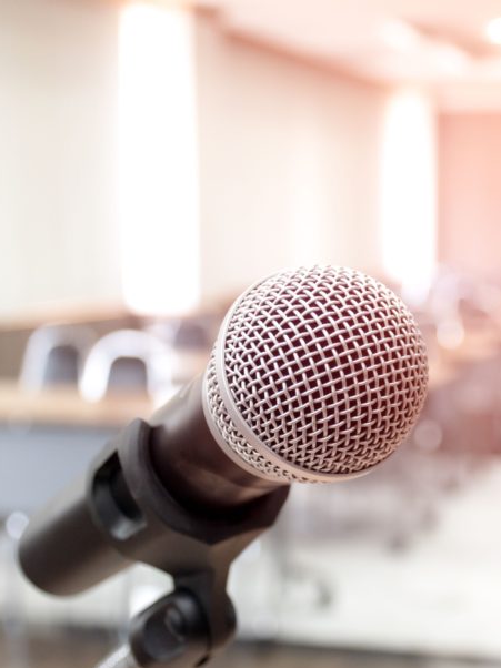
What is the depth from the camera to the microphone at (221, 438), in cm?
69.7
